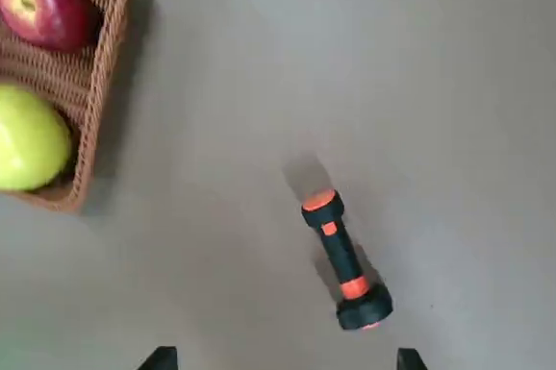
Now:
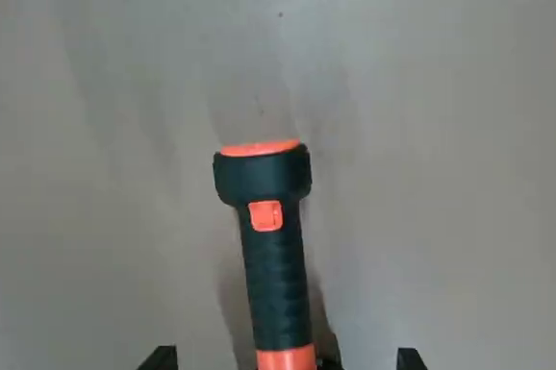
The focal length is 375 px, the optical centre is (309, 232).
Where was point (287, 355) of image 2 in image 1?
[353, 282]
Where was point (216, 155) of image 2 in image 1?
[303, 209]
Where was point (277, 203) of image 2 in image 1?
[333, 222]
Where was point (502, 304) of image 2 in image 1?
[461, 234]
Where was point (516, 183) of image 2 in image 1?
[448, 172]
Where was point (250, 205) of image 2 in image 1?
[322, 226]
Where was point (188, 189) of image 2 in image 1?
[288, 221]
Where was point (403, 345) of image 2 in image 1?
[414, 268]
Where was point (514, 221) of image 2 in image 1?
[453, 191]
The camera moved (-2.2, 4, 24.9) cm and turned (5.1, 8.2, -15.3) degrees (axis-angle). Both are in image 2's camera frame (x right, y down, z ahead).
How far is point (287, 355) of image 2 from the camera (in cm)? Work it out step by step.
Same point in image 1: (353, 282)
Lens distortion: small
With the camera's turn undone = (353, 282) rotated by (-5.1, -8.2, 15.3) degrees = (281, 319)
Disparity in y = 319 - 355 = -36 px
Pixels from centre = 319 - 232 = 87 px
Depth = (focal length * move down - pixels from centre * move ahead) / disparity = (375 * 4 - 87 * 24.9) / (-36) = (1500 - 2166.3) / (-36) = -666.3 / (-36) = 18.5 cm
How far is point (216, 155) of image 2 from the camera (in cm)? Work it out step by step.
Same point in image 1: (303, 209)
Lens distortion: small
With the camera's turn undone = (303, 209) rotated by (-5.1, -8.2, 15.3) degrees = (251, 234)
Disparity in y = 234 - 155 = 79 px
Pixels from centre = 234 - 232 = 2 px
Depth = (focal length * move down - pixels from centre * move ahead) / disparity = (375 * 4 - 2 * 24.9) / 79 = (1500 - 49.8) / 79 = 1450.2 / 79 = 18.4 cm
